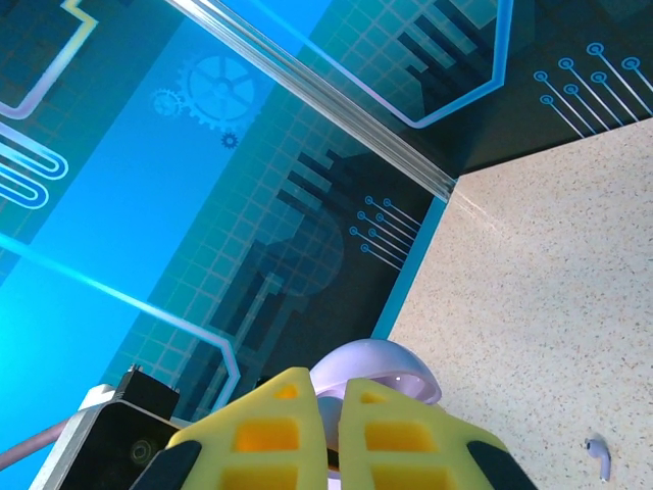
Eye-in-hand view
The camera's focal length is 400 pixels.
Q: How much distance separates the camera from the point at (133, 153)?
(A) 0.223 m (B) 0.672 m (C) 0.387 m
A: B
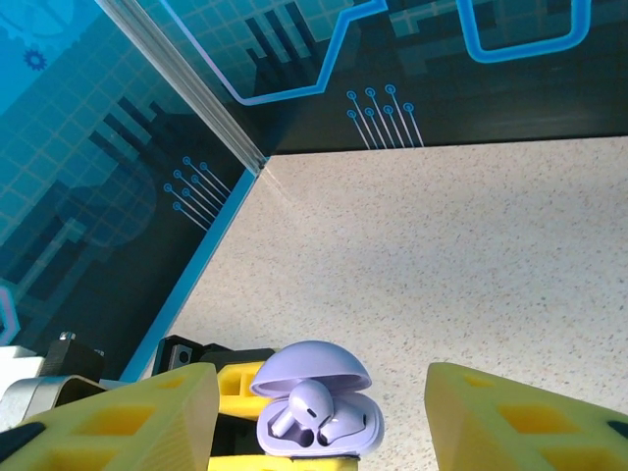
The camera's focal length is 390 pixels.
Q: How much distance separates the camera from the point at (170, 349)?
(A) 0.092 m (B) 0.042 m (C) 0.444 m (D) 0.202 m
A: D
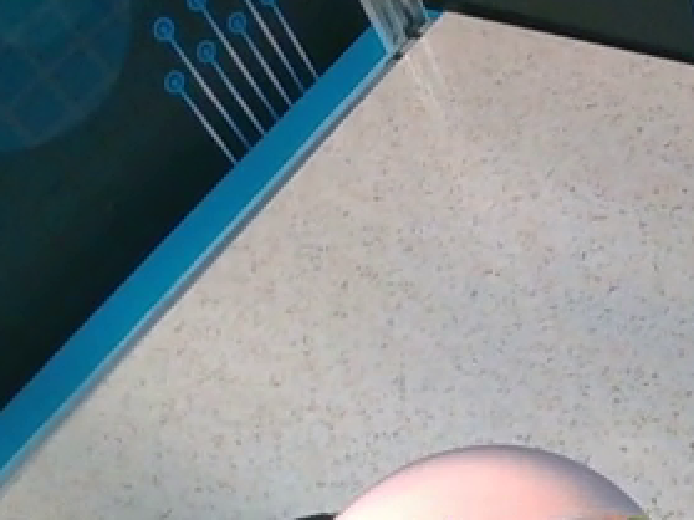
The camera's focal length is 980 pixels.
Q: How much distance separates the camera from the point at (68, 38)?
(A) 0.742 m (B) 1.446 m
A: A
